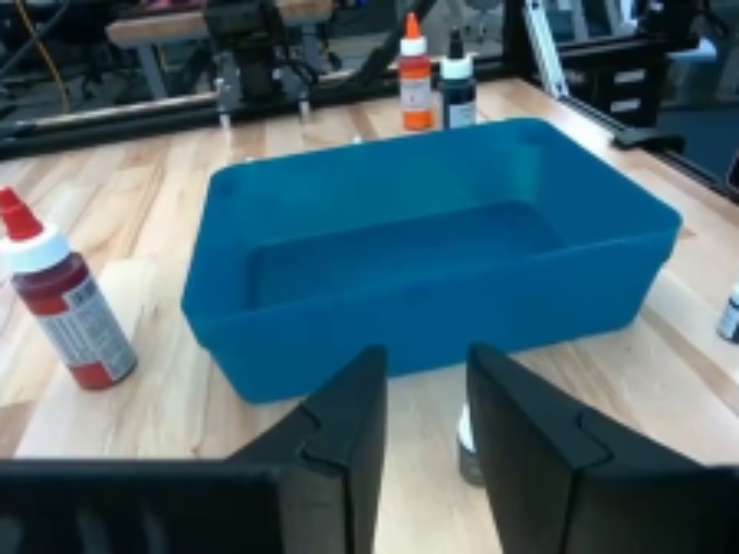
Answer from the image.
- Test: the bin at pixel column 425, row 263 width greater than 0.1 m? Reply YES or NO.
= YES
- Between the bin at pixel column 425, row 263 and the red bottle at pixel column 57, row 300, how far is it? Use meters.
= 0.227
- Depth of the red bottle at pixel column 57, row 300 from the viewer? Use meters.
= 0.254
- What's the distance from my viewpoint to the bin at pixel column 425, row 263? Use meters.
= 0.364
